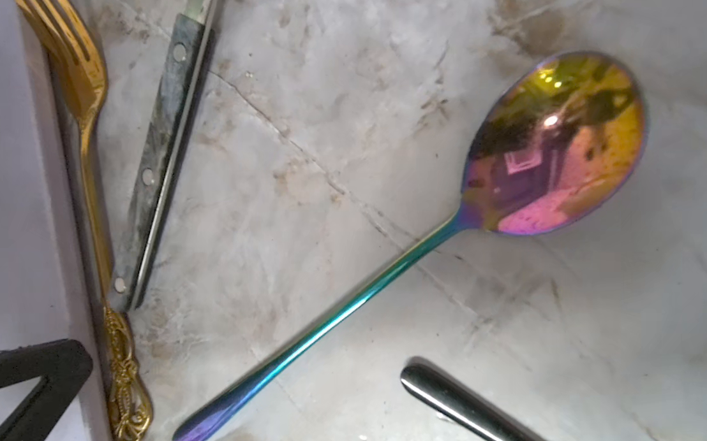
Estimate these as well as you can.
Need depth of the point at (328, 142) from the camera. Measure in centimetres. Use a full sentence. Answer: The point at (328, 142) appears at a camera distance of 15.7 centimetres.
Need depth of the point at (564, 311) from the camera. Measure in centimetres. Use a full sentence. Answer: The point at (564, 311) appears at a camera distance of 12.1 centimetres.
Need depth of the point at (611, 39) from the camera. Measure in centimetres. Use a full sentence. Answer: The point at (611, 39) appears at a camera distance of 11.7 centimetres.
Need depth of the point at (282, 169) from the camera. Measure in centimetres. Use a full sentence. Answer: The point at (282, 169) appears at a camera distance of 16.5 centimetres.
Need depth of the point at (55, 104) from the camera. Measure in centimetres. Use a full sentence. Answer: The point at (55, 104) appears at a camera distance of 21.2 centimetres.
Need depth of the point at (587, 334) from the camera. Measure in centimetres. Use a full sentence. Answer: The point at (587, 334) appears at a camera distance of 11.8 centimetres.
